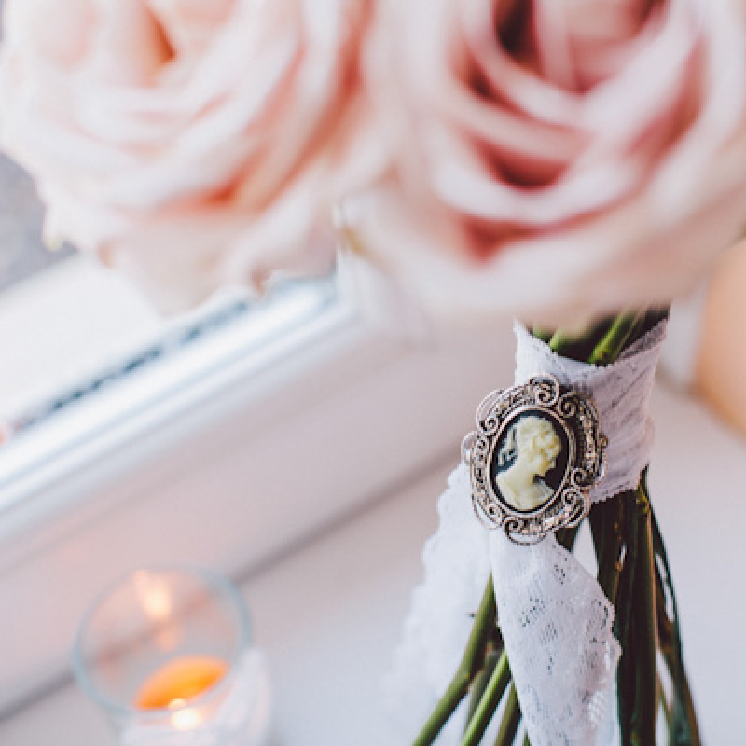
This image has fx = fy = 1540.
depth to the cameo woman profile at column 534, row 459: 35.5 centimetres
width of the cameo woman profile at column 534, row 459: 3.3 centimetres
